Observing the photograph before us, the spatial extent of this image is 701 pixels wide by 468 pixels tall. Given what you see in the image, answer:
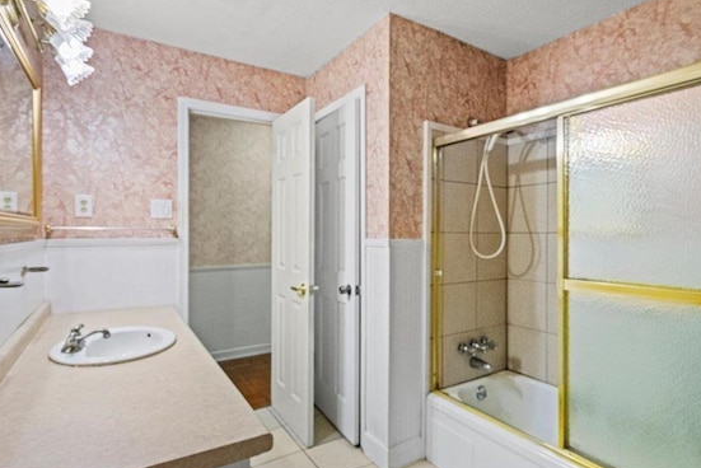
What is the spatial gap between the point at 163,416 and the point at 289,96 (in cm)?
228

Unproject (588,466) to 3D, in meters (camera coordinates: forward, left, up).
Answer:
(1.41, -0.88, -0.86)

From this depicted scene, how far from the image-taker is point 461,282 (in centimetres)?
225

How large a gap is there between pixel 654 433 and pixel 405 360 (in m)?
1.01

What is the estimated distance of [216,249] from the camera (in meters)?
3.53

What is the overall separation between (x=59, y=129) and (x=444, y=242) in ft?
7.01

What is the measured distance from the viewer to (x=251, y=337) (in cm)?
368

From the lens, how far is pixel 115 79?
210 cm

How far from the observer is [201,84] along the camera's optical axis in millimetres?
2356

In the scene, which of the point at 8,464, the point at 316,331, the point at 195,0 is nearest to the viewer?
the point at 8,464

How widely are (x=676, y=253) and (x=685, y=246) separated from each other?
0.11 feet

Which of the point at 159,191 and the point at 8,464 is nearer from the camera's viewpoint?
the point at 8,464

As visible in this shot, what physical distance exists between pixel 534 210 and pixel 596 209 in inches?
34.4

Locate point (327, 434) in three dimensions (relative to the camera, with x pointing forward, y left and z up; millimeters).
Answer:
(2259, 138, -1199)

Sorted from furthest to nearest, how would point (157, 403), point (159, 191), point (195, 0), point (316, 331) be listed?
point (316, 331), point (159, 191), point (195, 0), point (157, 403)

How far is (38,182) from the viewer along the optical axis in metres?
1.74

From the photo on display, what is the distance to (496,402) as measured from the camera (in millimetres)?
2208

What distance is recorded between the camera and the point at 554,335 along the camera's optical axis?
2242 millimetres

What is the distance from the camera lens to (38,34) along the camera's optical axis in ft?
5.70

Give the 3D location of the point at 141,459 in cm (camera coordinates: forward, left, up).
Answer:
(73, 41, -44)

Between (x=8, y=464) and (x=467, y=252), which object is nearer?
(x=8, y=464)

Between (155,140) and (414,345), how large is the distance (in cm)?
187

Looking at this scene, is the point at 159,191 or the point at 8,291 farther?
the point at 159,191
